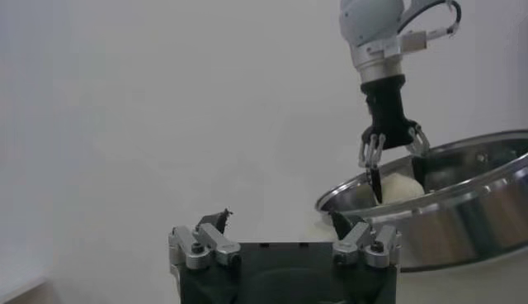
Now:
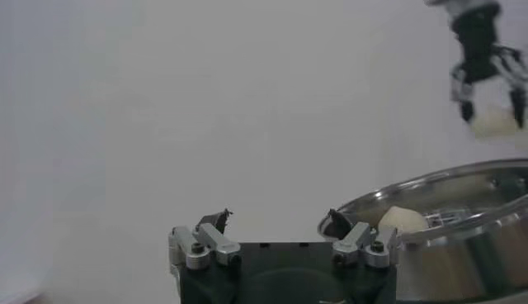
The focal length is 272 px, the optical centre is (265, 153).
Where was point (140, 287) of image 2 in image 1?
[142, 272]
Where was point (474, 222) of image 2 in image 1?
[464, 189]
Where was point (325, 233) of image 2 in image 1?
[323, 209]
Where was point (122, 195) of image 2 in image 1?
[120, 183]
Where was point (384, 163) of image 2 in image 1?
hidden
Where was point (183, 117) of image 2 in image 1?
[178, 104]
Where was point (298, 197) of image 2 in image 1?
[294, 179]
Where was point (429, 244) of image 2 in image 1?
[421, 212]
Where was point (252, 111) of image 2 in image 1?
[247, 95]
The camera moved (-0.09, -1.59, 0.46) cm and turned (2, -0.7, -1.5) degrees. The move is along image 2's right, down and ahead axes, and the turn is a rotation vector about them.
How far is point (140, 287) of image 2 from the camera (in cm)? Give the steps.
Match in image 1: (142, 272)
Lens distortion: small
Without the rotation = (142, 272) rotated by (-2, 0.7, 1.5) degrees = (141, 280)
Parallax in y = 280 - 287 = -7 px, too small to triangulate
Depth by eye ≈ 65.3 cm
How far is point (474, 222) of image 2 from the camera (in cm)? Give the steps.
Match in image 1: (464, 189)
Lens distortion: small
Without the rotation = (464, 189) rotated by (-2, 0.7, 1.5) degrees = (469, 204)
Parallax in y = 204 - 222 = -18 px
Pixels from centre = 204 - 153 = 51 px
Depth = (focal length × move down - pixels from centre × move ahead) / parallax = (272 × (-1.59) - 51 × 0.46) / (-18) = (-432.48 - 23.46) / (-18) = -455.94 / (-18) = 25.3 cm
